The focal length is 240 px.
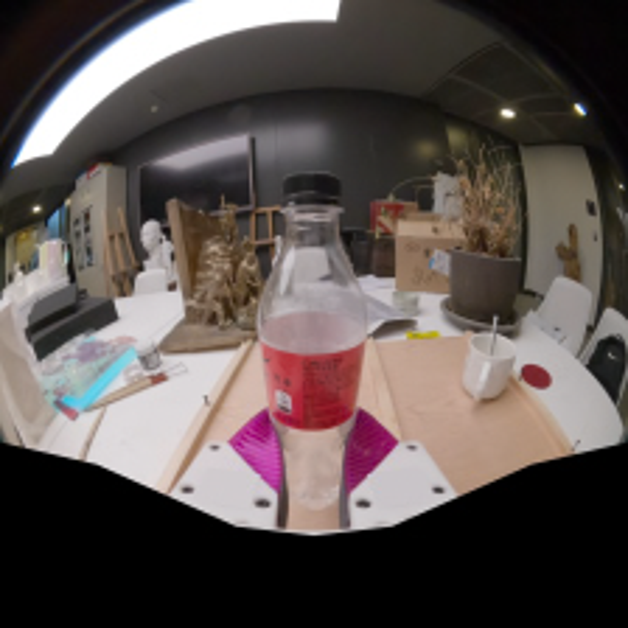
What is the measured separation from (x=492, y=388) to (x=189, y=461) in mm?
445

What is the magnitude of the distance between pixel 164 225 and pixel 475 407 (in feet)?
9.74

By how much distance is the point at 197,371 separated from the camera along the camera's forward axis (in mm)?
466

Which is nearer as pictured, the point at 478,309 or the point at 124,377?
the point at 124,377

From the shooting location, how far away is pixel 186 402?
14.66 inches

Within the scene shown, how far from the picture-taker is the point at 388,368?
1.447 ft

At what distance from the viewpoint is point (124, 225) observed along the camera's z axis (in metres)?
2.11

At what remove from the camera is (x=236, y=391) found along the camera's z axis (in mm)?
404

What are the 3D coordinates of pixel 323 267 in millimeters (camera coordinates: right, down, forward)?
(3, -17, 90)

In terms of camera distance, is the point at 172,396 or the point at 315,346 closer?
the point at 315,346

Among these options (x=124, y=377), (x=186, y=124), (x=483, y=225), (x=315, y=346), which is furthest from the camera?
(x=186, y=124)

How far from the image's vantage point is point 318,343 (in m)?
0.09

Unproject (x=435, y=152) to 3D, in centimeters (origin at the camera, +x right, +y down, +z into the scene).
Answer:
(139.0, -184.6, 210.7)

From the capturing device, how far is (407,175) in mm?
2213

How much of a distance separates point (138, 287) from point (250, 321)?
5.523 ft

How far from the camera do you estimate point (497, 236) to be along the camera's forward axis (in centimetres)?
48.1

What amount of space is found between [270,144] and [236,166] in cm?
42.9
